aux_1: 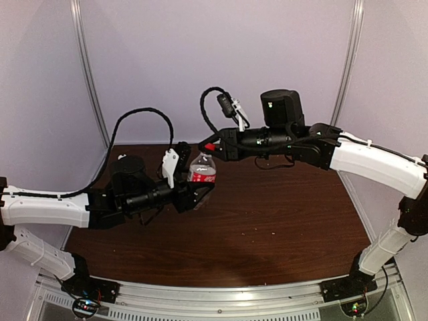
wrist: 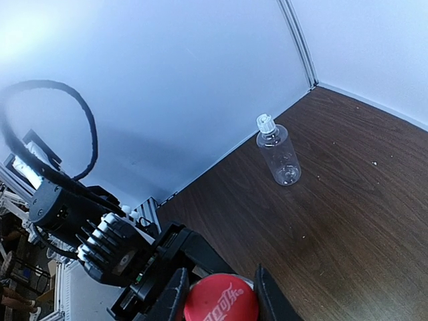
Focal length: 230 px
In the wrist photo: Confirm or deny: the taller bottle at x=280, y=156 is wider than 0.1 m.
No
